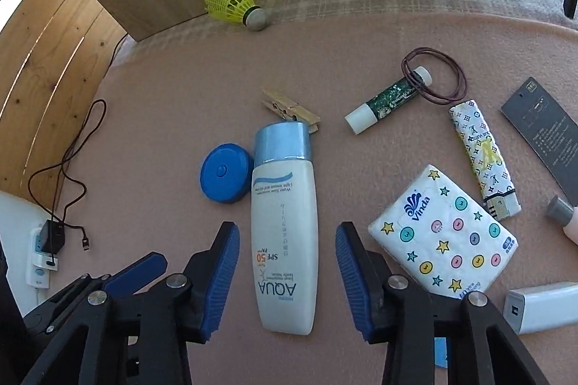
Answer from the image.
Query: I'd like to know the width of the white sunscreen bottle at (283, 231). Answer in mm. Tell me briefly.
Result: Around 44 mm across.
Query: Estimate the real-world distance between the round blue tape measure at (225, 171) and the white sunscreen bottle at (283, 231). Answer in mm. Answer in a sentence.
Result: I'd say 79 mm.
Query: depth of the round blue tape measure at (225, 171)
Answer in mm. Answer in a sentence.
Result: It's roughly 218 mm from the lens.
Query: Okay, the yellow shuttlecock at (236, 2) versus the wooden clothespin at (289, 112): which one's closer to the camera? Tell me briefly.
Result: The wooden clothespin.
